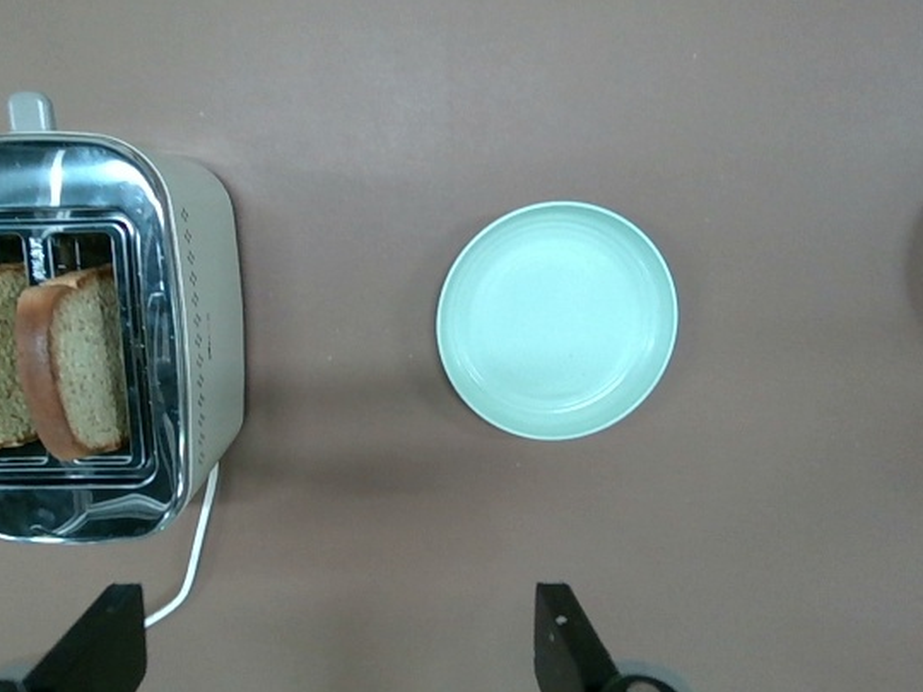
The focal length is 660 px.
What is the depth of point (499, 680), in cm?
63.3
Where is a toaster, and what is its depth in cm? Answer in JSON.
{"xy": [40, 197], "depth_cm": 37.2}
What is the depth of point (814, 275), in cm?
56.1
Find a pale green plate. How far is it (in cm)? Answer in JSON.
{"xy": [559, 311], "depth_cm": 56.2}
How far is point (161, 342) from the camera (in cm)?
39.4
